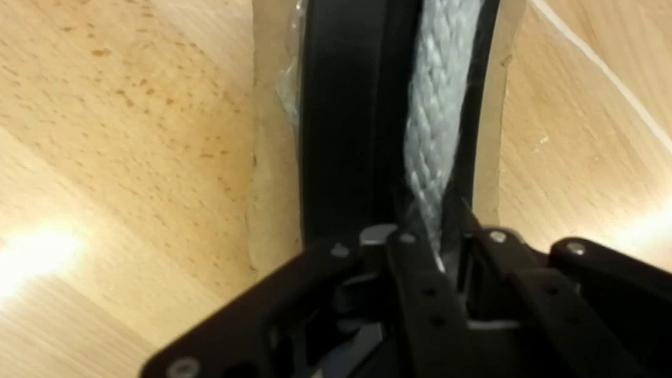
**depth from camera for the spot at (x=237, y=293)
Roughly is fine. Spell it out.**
two hundred thirty-nine millimetres

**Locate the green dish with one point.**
not in view

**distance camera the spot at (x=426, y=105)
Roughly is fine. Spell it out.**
one hundred forty-two millimetres

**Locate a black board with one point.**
(x=341, y=115)

